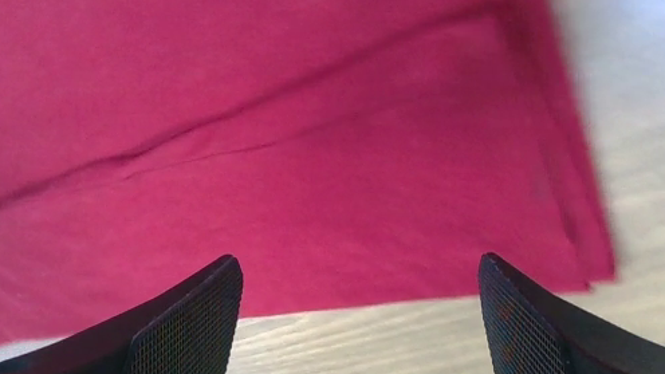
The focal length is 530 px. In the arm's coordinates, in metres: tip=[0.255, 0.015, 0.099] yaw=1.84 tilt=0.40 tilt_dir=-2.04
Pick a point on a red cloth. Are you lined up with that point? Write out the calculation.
Red cloth: at (288, 71)
Spot straight below the gripper: (424, 129)
Error right in the picture ≈ -0.058 m
Error up in the picture ≈ 0.019 m
Picture right, in the arm's axes = (cos(yaw), sin(yaw)) = (cos(1.84), sin(1.84)) = (-0.266, 0.964)
Picture up, in the arm's axes = (-sin(yaw), cos(yaw)) = (-0.964, -0.266)
Move = error right * picture right + error up * picture up = -0.058 * (-0.266, 0.964) + 0.019 * (-0.964, -0.266) = (-0.003, -0.061) m
Target = tip + move = (0.255, 0.015) + (-0.003, -0.061) = (0.252, -0.046) m
Length of the move = sqrt((-0.003)^2 + (-0.061)^2) = 0.061 m
Lined up (within 0.02 m)? 0.061 >= 0.02, so no
